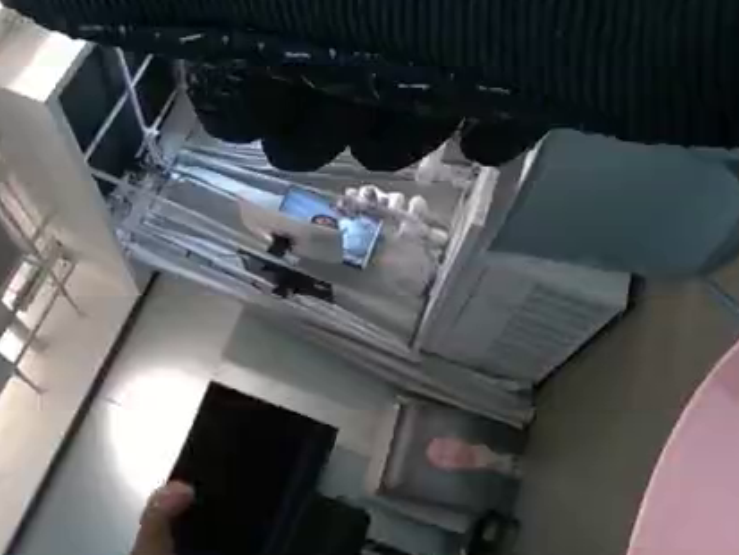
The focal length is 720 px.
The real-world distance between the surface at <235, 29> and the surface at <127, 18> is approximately 16 millimeters.
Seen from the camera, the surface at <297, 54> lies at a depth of 87 millimeters.
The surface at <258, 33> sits 87 millimeters from the camera.
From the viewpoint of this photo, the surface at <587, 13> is 75 millimeters away.
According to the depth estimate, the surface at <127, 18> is 90 millimeters from the camera.
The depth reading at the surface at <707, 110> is 77 millimeters.
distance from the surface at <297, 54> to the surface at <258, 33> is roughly 6 millimeters
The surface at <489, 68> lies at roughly 81 millimeters from the camera.
